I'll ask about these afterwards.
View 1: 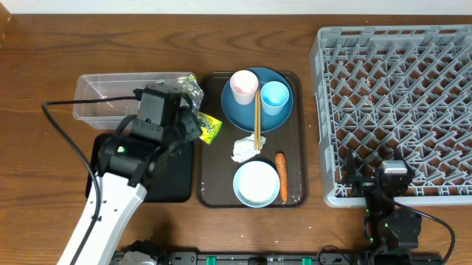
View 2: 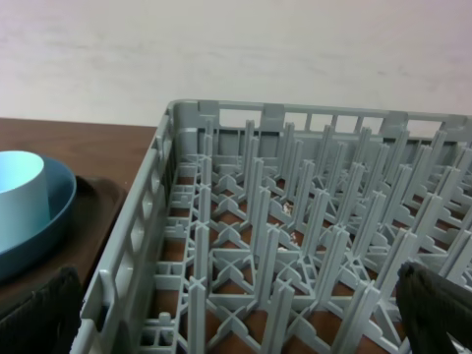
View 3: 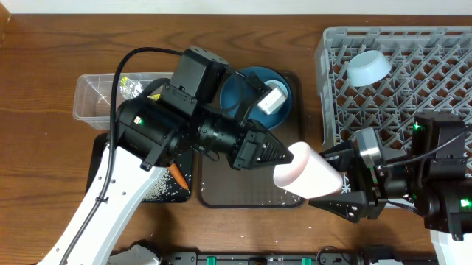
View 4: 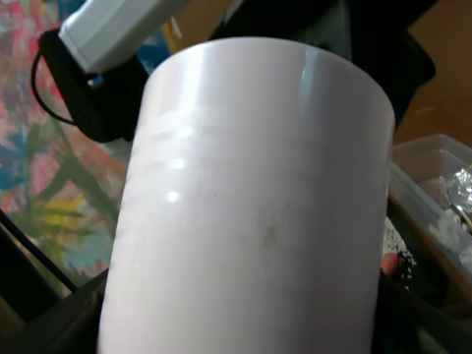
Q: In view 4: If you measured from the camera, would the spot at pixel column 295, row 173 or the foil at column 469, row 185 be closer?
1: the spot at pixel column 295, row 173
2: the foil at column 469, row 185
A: 1
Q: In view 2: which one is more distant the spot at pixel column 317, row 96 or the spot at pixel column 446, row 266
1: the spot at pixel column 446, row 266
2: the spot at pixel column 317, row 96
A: 2
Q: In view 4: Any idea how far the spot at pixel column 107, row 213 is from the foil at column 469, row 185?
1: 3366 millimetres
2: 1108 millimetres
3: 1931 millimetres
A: 2
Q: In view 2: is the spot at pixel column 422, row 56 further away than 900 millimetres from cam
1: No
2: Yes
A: 1
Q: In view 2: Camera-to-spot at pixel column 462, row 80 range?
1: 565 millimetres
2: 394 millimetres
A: 1
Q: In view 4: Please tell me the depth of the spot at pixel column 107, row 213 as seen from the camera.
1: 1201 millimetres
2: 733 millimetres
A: 1
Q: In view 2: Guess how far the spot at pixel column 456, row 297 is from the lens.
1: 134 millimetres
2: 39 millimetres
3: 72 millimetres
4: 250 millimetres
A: 3
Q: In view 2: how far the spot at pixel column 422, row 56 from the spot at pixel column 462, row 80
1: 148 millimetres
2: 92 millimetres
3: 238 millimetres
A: 2
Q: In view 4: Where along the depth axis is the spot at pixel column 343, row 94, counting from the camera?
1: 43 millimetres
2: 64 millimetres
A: 2
